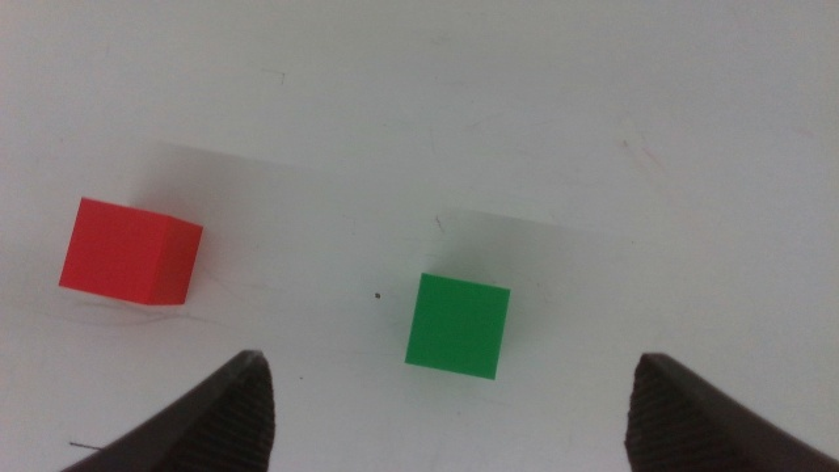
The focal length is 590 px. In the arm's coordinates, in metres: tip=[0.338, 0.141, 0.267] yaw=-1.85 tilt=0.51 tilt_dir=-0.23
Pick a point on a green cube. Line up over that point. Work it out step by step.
Green cube: at (462, 307)
Going straight down, the gripper lands at: (442, 353)
Error right in the image ≈ 0.011 m
Error up in the image ≈ 0.025 m
Image right, in the arm's axes = (cos(yaw), sin(yaw)) = (cos(-1.85), sin(-1.85)) = (-0.276, -0.961)
Image up, in the arm's axes = (-sin(yaw), cos(yaw)) = (0.961, -0.276)
Move = error right × image right + error up × image up = 0.011 × (-0.276, -0.961) + 0.025 × (0.961, -0.276) = (0.021, -0.017) m
Target = tip + move = (0.338, 0.141) + (0.021, -0.017) = (0.359, 0.124) m
Length of the move = √(0.021² + (-0.017)²) = 0.027 m
Already lined up (within 0.02 m)? 0.027 ≥ 0.02, so no
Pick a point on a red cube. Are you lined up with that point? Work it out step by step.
Red cube: at (129, 261)
Going straight down, the gripper lands at: (442, 353)
Error right in the image ≈ -0.162 m
Error up in the image ≈ 0.046 m
Image right, in the arm's axes = (cos(yaw), sin(yaw)) = (cos(-1.85), sin(-1.85)) = (-0.276, -0.961)
Image up, in the arm's axes = (-sin(yaw), cos(yaw)) = (0.961, -0.276)
Move = error right × image right + error up × image up = -0.162 × (-0.276, -0.961) + 0.046 × (0.961, -0.276) = (0.089, 0.143) m
Target = tip + move = (0.338, 0.141) + (0.089, 0.143) = (0.427, 0.284) m
Length of the move = √(0.089² + 0.143²) = 0.168 m
Lined up (within 0.02 m)? 0.168 ≥ 0.02, so no
